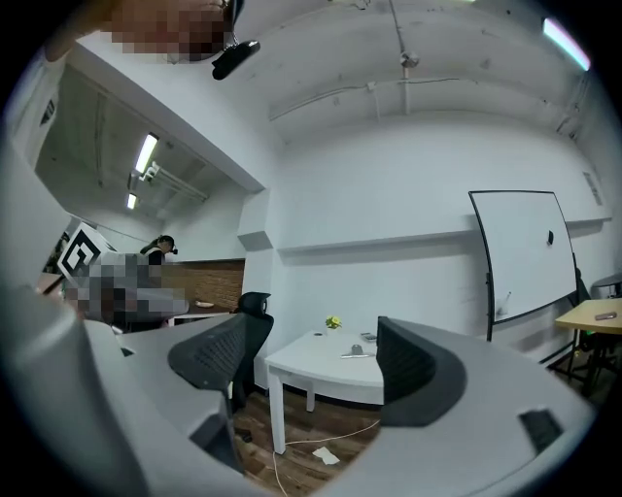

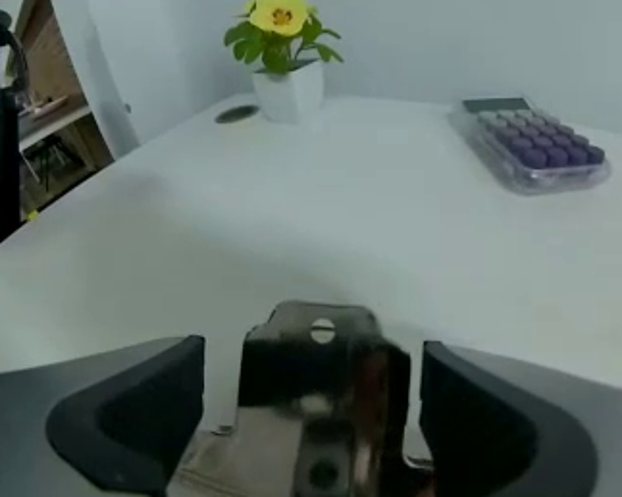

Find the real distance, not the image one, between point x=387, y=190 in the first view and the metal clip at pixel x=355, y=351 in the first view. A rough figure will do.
about 120 centimeters
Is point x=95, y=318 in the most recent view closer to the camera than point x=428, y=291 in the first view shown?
yes
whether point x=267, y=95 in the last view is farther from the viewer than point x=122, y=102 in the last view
no
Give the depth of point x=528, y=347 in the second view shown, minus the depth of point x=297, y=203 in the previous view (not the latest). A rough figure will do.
-136 centimeters
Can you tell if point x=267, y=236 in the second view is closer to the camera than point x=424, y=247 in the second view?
no
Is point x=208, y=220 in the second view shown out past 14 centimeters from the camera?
yes
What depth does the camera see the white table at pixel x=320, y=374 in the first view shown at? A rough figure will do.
about 47 centimeters
